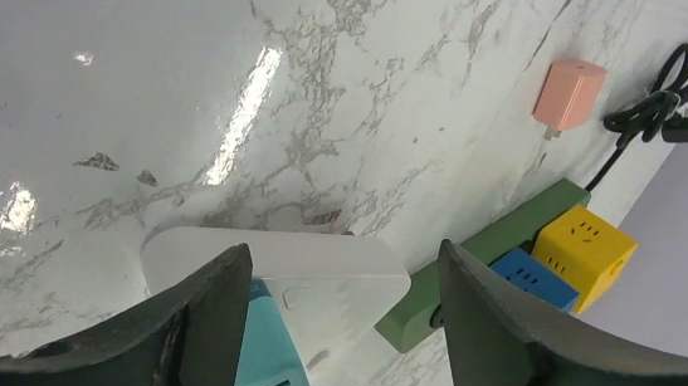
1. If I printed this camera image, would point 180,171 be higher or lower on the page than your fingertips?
Higher.
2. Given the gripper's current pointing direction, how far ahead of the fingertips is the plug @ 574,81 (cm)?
Approx. 19.1 cm.
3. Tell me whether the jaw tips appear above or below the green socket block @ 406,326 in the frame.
Above.
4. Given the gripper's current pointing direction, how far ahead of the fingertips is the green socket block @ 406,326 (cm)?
Approx. 7.1 cm.
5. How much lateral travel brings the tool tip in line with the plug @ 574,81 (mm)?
157 mm right.
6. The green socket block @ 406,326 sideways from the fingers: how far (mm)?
44 mm right.
